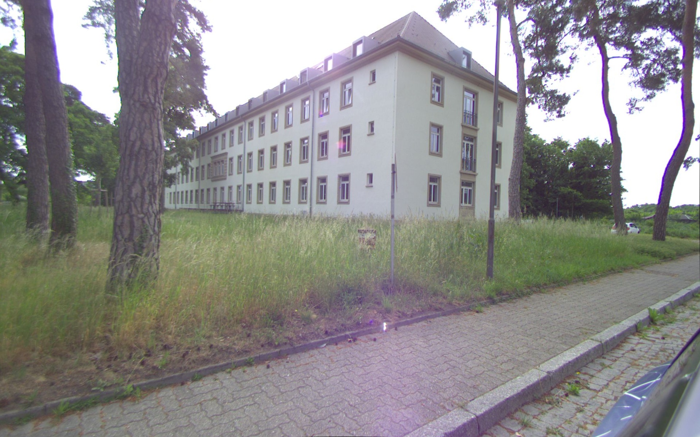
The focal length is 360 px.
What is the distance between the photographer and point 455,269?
657 centimetres

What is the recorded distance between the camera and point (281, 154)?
3525cm

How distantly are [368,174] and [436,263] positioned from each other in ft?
64.1

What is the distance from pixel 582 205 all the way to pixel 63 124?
8297 centimetres

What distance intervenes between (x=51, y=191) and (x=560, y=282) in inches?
408

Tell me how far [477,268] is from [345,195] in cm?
2116

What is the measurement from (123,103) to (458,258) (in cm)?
580

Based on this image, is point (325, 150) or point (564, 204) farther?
point (564, 204)

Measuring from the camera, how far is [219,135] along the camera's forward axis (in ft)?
162

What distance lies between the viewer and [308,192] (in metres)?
31.2

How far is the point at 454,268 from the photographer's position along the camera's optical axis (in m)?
6.59

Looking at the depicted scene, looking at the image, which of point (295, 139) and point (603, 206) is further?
point (603, 206)

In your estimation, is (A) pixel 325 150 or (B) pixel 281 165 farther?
(B) pixel 281 165

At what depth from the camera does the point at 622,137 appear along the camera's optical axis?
24.1 meters

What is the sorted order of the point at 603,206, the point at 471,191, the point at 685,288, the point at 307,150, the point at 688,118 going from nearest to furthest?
the point at 685,288, the point at 688,118, the point at 471,191, the point at 307,150, the point at 603,206

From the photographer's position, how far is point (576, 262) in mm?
8858

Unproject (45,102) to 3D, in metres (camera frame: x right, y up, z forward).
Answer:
(-5.72, 2.06, 6.92)

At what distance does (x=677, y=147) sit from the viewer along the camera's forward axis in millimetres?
17546

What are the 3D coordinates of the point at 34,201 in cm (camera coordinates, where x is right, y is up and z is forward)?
(-710, 27, 826)

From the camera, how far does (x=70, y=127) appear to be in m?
7.39

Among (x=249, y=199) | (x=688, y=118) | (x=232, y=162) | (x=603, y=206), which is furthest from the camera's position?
(x=603, y=206)

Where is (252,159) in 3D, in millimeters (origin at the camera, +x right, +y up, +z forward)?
(-10423, 5899, 40598)

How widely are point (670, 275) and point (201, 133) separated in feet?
180
